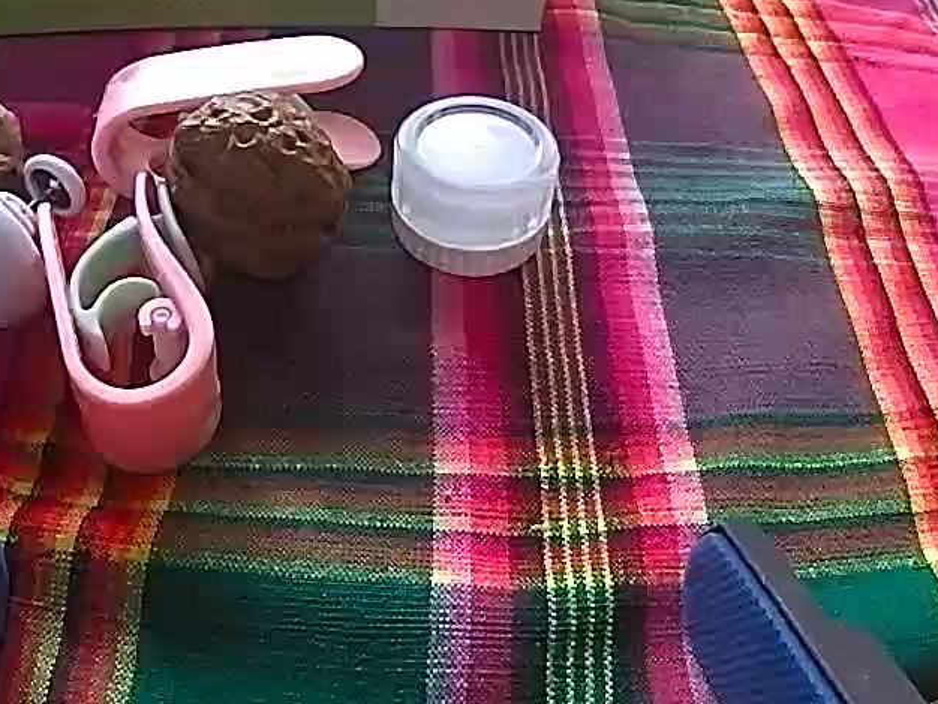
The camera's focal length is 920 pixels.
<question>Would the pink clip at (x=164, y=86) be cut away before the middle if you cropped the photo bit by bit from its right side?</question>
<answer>no</answer>
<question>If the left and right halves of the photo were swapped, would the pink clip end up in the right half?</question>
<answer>yes</answer>
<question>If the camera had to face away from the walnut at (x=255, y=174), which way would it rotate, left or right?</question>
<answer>right</answer>
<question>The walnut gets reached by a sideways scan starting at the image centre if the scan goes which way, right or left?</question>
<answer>left</answer>
